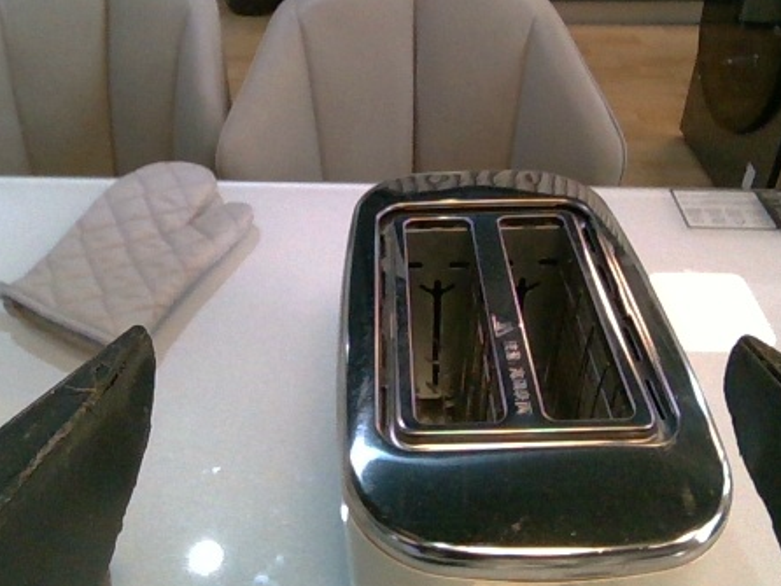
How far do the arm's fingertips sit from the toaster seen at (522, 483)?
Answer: Around 0.183m to the toaster seen at (522, 483).
